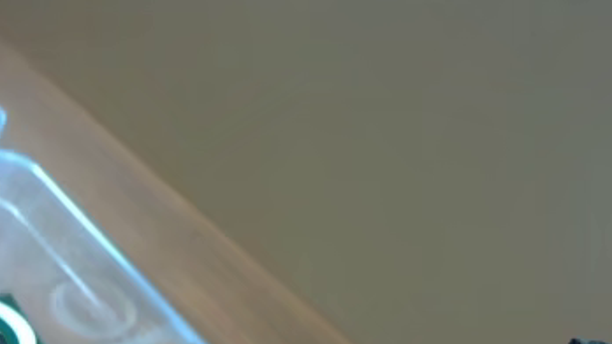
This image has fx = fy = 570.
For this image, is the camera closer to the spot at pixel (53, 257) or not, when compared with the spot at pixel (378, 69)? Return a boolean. true
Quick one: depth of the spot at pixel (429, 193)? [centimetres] about 62.7 cm
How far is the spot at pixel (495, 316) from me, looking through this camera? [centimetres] about 60.4 cm
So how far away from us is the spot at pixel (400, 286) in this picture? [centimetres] about 64.2 cm
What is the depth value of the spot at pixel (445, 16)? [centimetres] about 61.3 cm
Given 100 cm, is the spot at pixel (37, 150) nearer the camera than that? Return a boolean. true
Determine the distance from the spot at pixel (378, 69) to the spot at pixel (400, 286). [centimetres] about 24.6 cm
